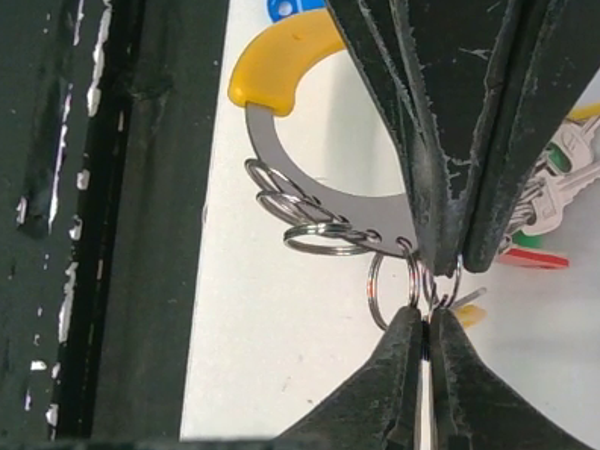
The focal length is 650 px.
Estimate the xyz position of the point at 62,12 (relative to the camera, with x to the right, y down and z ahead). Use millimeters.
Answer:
(-82, -76, 257)

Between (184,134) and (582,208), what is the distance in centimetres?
15.8

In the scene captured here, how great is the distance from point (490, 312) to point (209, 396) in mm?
106

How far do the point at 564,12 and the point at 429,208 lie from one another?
4.9 cm

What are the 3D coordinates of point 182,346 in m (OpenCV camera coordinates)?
(-0.042, 0.045, 0.254)

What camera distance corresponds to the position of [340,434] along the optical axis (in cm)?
8.0

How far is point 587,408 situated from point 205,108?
7.37 inches

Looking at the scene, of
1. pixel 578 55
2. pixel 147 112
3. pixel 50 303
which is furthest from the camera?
pixel 147 112

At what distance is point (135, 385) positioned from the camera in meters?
0.253

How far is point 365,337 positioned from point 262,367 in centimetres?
3.8

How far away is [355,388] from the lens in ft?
0.317

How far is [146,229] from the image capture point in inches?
10.27

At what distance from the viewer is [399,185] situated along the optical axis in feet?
0.804

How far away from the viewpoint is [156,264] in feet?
0.849

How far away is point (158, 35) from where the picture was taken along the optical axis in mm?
273

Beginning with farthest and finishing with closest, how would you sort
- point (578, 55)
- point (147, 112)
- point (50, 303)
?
point (147, 112), point (50, 303), point (578, 55)

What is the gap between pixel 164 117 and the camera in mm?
267

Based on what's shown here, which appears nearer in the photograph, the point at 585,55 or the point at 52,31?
the point at 585,55

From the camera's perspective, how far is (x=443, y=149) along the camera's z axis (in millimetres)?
107

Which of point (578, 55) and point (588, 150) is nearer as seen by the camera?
point (578, 55)

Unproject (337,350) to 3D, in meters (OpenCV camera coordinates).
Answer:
(0.014, 0.046, 0.239)

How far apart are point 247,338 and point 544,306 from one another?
112mm
